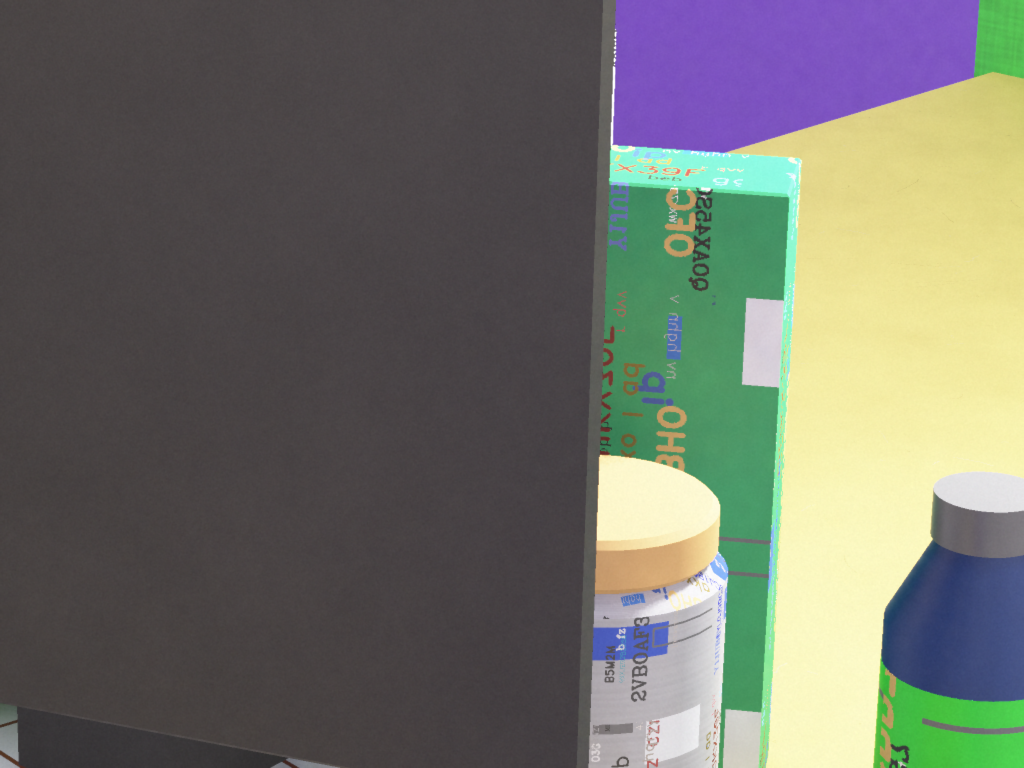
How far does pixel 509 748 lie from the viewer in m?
0.719

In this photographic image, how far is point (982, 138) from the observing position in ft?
5.627

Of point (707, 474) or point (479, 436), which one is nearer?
point (479, 436)

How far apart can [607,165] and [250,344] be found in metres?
0.089

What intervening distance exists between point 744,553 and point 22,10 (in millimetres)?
339

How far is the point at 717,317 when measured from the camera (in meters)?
0.949

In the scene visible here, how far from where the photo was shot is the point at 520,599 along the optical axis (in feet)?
2.318

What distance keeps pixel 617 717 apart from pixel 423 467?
202mm

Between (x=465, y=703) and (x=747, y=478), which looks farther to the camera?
(x=747, y=478)

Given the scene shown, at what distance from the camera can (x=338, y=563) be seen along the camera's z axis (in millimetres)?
719

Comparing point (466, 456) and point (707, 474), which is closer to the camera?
point (466, 456)

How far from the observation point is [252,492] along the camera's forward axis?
0.721m

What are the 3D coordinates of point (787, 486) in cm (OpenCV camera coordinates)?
(10.1, 3.8, 125.0)

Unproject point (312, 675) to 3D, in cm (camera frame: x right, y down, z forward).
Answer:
(-4.3, 6.3, 73.0)

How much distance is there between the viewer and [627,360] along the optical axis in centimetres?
95.8

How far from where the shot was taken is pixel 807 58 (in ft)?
15.309

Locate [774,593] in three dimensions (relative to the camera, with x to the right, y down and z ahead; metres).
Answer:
(0.077, 0.062, 1.002)

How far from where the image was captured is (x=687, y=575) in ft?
2.916

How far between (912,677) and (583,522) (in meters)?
0.238

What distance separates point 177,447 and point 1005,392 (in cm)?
68.4

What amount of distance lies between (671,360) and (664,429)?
0.021 meters
